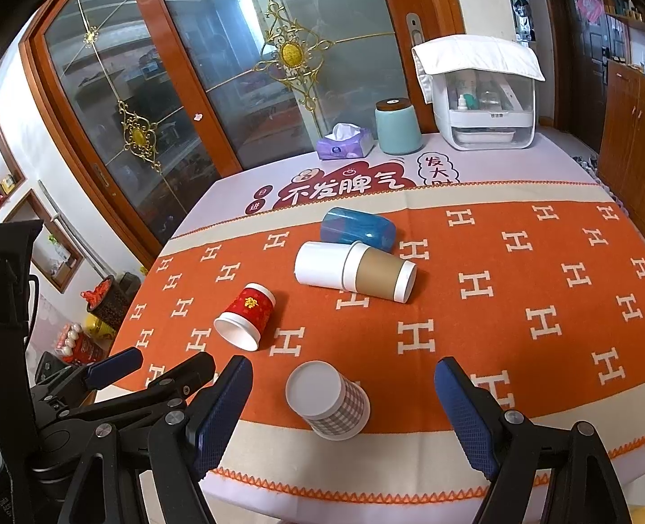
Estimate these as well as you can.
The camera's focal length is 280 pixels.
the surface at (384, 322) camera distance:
358 mm
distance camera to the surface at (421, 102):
700 mm
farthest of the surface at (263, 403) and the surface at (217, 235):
the surface at (217, 235)
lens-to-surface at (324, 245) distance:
413 mm
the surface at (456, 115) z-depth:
542 mm
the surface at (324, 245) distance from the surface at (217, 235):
377 mm
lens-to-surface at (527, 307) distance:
294 mm
